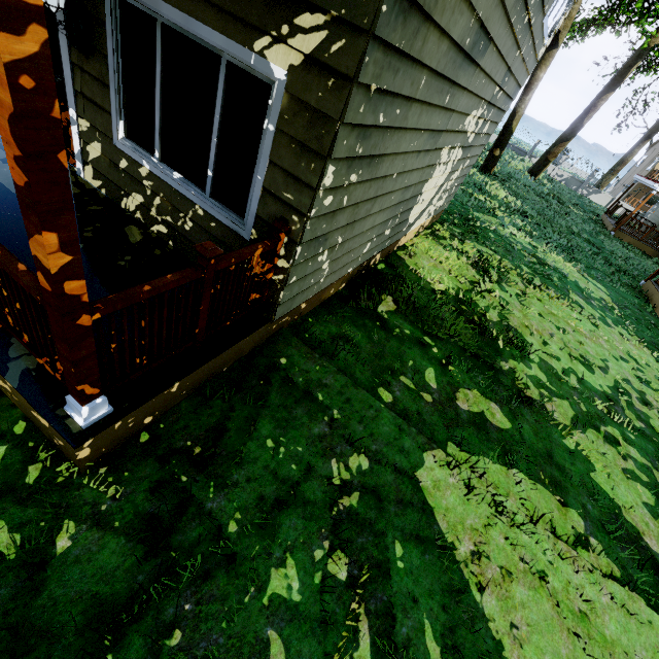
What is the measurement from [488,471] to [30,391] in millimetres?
4274

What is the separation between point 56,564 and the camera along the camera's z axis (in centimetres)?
201

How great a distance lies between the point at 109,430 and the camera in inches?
91.4

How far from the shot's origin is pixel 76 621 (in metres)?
1.88

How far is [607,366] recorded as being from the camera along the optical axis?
22.3 ft

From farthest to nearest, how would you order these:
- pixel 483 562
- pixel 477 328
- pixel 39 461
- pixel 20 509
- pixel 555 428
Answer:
pixel 477 328 → pixel 555 428 → pixel 483 562 → pixel 39 461 → pixel 20 509

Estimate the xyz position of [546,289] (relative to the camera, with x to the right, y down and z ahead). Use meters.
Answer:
(5.78, -1.06, 8.79)

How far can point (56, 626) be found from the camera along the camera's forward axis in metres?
1.85

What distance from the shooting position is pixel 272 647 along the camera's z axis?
208 cm

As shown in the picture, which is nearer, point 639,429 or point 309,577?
point 309,577

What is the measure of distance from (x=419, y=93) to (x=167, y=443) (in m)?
3.86

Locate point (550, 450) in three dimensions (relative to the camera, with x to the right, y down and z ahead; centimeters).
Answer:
(291, 159, 434)

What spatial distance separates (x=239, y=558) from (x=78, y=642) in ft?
3.01

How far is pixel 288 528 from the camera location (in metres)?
2.58

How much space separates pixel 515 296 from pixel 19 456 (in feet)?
28.3

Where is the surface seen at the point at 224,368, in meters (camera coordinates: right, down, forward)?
(-1.06, 0.39, 3.34)

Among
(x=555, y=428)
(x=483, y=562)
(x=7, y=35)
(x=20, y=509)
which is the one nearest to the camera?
(x=7, y=35)

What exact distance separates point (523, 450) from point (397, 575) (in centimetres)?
249

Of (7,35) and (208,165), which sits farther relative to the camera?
(208,165)

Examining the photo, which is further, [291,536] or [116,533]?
[291,536]

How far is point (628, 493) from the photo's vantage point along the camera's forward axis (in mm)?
4297

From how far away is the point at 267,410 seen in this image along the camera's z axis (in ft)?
10.6

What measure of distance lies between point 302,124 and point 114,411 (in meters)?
2.51
